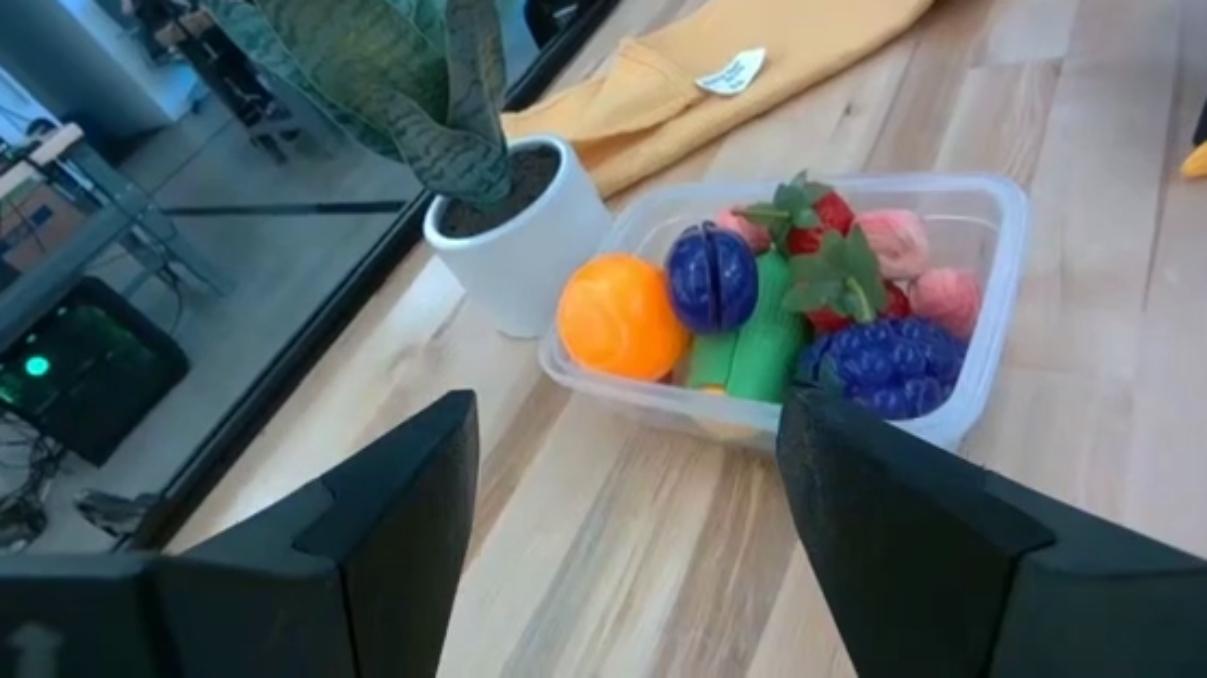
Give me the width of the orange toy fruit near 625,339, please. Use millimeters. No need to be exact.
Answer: 53 millimeters
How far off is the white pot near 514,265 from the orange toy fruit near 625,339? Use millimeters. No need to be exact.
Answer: 108 millimeters
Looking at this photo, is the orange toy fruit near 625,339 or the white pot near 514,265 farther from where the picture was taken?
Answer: The white pot
